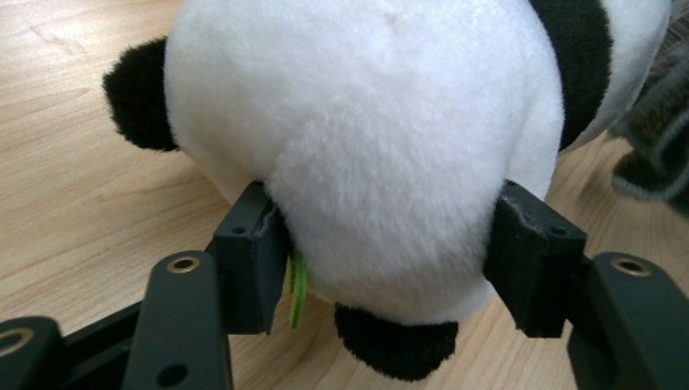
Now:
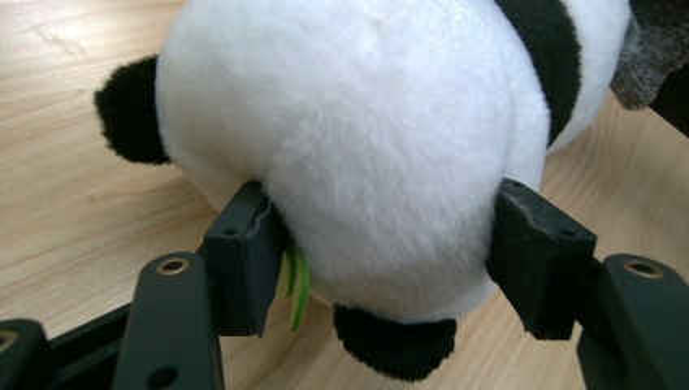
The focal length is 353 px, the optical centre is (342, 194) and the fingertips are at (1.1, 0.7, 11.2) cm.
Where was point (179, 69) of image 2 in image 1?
[187, 58]
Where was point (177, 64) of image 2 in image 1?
[185, 53]
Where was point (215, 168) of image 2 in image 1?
[223, 161]
